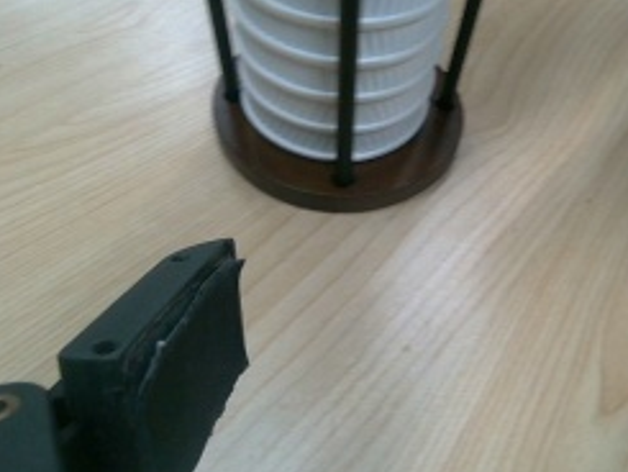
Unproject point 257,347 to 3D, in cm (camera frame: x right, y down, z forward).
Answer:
(-1.8, 3.6, 18.4)

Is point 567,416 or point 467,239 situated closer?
point 567,416

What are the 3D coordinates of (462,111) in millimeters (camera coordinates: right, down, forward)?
(65, -55, 237)

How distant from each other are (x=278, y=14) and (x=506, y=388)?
0.456 feet

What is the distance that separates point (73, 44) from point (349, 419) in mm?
213

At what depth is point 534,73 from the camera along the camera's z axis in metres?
0.27

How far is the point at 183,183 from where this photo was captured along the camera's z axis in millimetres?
224

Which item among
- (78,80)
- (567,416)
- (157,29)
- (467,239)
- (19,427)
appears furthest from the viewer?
(157,29)

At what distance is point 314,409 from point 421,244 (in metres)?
0.07

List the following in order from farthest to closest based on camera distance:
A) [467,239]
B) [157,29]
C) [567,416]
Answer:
[157,29] > [467,239] > [567,416]

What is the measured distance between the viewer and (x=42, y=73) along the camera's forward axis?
0.26m

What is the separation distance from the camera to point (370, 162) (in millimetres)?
217

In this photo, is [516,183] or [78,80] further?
[78,80]

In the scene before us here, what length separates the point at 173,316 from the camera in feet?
0.26

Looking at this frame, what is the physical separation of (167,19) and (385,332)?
0.640 ft

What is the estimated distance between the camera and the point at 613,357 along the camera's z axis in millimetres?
181

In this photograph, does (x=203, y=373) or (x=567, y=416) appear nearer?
(x=203, y=373)

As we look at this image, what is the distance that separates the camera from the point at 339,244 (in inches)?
8.17

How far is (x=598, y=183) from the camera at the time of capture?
22.9 cm

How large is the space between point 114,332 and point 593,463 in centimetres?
15.2

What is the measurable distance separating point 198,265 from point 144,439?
0.03m

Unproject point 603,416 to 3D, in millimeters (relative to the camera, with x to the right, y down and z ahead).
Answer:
(94, 59, 169)

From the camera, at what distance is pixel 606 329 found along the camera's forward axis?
0.613 feet
